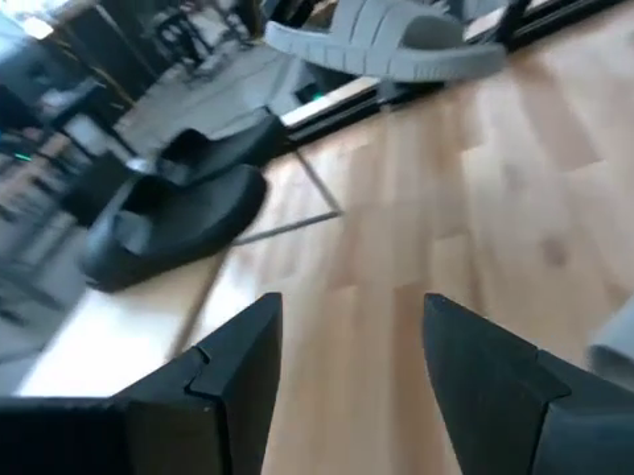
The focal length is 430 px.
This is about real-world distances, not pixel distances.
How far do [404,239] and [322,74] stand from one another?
1.55 metres

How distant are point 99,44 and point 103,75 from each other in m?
0.33

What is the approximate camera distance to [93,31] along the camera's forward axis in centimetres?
437.1

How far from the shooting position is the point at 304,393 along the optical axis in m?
0.42

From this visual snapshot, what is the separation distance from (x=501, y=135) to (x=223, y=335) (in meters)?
0.53

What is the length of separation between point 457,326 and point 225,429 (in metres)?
0.05

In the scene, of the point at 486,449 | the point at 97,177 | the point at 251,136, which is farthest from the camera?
the point at 97,177

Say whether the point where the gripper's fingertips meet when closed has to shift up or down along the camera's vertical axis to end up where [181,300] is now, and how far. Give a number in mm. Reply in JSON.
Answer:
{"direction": "down", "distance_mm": 32}

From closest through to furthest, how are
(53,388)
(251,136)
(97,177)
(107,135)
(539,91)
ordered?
(53,388), (251,136), (539,91), (97,177), (107,135)

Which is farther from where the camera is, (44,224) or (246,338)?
(44,224)

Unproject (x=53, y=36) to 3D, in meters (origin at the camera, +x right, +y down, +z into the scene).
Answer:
(-2.521, -1.927, 4.097)

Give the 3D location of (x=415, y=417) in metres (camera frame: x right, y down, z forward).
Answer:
(0.079, 0.146, 0.342)

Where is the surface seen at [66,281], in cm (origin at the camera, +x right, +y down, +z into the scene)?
(-195.3, 34.6, 333.4)

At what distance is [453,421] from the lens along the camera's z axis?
0.09m

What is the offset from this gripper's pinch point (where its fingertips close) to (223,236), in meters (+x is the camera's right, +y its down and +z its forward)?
(-0.088, -0.021, 0.246)

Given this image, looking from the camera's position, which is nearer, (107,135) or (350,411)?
(350,411)

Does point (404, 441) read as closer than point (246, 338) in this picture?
No

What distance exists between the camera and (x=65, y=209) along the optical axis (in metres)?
3.34

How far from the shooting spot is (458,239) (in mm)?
446

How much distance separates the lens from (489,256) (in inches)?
16.16

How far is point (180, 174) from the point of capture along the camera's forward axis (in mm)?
480

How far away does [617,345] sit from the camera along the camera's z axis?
23.7 centimetres

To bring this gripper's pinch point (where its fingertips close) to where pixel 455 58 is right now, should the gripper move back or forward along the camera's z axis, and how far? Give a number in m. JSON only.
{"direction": "forward", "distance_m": 0.201}

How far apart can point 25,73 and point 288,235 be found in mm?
4357

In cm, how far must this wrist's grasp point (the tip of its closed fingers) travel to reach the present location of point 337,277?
39.8

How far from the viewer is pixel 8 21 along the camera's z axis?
3.79 metres

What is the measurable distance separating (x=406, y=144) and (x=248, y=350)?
1.944 ft
